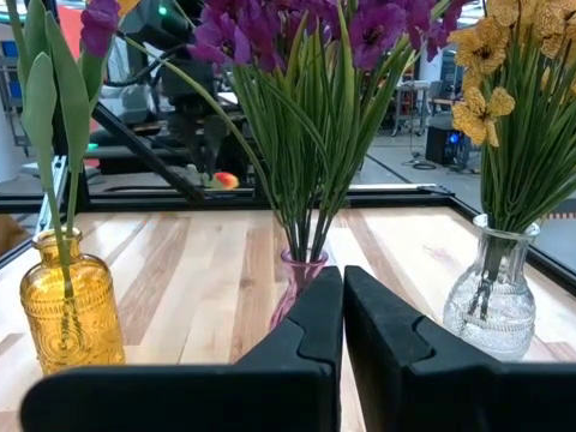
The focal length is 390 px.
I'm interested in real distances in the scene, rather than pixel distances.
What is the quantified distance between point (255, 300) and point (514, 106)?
12.88 inches

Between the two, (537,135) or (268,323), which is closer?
(537,135)

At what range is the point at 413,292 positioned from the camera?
0.472 metres

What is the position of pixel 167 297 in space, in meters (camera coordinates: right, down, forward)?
(-0.143, 0.096, 0.466)

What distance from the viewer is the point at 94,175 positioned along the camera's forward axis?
107.3 centimetres

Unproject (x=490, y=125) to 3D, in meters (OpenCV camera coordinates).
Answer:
(0.136, -0.061, 0.255)

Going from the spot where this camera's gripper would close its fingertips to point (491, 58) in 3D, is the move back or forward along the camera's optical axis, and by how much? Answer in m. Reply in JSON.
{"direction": "forward", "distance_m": 0.148}

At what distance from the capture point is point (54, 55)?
0.240 meters

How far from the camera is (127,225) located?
2.289 ft

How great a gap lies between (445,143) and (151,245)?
4584 mm

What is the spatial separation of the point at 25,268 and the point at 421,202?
70.0 cm

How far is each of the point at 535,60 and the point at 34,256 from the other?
0.643 m

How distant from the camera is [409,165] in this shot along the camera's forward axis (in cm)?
458.0

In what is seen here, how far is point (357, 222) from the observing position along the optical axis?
2.340ft

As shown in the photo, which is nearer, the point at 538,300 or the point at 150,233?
the point at 538,300

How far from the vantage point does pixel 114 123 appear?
73.9cm

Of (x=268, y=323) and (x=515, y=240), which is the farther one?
(x=268, y=323)

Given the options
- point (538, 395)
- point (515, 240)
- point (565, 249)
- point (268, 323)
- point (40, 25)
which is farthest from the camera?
point (565, 249)

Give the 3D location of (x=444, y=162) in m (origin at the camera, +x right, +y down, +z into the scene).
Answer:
(1.901, -0.647, 4.641)

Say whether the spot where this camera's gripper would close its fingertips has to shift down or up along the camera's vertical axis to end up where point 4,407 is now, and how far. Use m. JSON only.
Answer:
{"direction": "down", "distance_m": 0.132}

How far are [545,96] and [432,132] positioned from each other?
482.9cm

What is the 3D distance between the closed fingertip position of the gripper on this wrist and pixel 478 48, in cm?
23.1

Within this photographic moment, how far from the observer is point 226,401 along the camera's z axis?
0.113 ft

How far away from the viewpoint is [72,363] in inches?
12.44

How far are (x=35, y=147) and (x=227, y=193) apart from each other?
0.580m

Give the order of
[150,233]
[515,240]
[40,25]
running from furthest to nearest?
1. [150,233]
2. [515,240]
3. [40,25]

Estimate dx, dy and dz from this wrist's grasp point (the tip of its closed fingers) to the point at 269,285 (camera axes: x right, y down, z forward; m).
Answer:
(-0.038, 0.068, 0.385)
